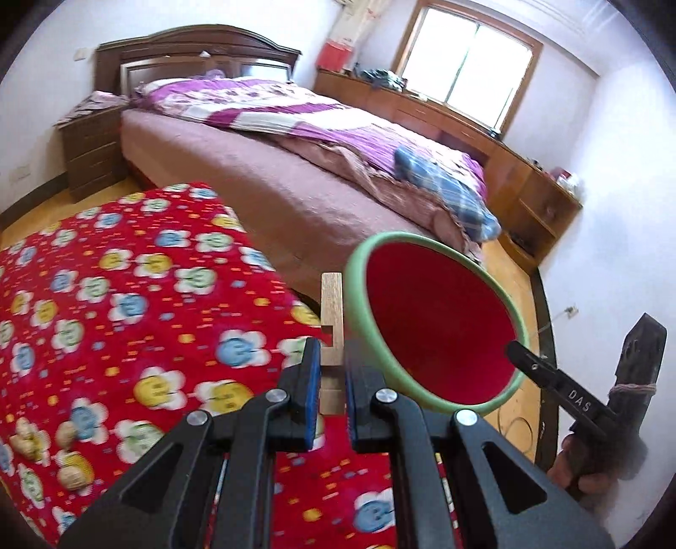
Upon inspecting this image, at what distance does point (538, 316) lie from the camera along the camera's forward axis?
4.567 feet

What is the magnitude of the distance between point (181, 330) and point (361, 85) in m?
3.24

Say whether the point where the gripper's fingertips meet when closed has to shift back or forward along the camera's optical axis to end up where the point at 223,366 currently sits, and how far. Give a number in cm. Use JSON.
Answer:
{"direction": "forward", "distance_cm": 4.2}

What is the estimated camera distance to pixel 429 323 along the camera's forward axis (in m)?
0.41

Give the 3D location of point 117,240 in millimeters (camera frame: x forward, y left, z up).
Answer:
(221, 254, 46)

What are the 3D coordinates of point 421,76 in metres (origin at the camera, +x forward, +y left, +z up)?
(2.386, -1.087, 2.540)

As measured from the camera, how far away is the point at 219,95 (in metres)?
1.18

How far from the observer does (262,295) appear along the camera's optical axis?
228mm

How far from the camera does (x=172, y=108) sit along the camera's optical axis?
0.92m

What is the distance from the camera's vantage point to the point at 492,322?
1.046 ft

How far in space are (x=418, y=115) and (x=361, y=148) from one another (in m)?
2.27

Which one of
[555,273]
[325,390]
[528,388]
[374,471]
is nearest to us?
[325,390]

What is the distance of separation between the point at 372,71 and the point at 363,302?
3.24 metres

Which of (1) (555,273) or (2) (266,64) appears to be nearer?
(1) (555,273)

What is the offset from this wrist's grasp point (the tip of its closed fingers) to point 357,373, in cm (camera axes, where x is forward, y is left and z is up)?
(-3.8, -0.8, 0.0)

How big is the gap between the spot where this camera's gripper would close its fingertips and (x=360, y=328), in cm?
8.6

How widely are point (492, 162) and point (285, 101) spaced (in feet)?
6.79

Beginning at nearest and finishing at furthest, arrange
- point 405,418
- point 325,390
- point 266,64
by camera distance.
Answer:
1. point 405,418
2. point 325,390
3. point 266,64

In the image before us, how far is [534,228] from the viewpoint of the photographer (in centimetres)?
188.2

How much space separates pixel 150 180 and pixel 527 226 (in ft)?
9.50

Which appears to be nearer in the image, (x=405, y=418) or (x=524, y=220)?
(x=405, y=418)

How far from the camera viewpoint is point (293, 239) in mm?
671

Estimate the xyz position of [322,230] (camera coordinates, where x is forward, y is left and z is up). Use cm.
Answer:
(61.4, 3.0, 11.6)

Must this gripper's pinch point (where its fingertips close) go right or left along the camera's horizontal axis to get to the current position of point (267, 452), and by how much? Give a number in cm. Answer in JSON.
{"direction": "left", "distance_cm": 1.8}

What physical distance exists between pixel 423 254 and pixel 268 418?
1.071 feet

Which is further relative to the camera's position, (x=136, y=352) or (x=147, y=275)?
(x=147, y=275)

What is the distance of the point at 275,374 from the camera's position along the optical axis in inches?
7.12
